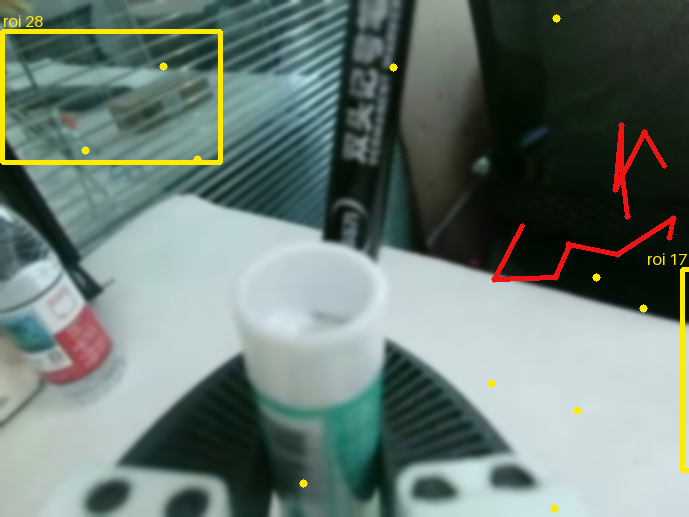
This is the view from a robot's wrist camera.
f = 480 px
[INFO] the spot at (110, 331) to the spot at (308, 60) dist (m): 0.586
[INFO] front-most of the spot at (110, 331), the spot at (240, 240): spot at (110, 331)
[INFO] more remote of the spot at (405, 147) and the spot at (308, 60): spot at (405, 147)
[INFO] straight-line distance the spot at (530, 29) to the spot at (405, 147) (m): 0.455
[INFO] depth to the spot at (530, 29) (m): 0.577
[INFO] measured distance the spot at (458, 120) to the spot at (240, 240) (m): 0.691
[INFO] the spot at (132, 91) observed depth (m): 0.657
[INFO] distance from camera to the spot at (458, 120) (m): 1.094
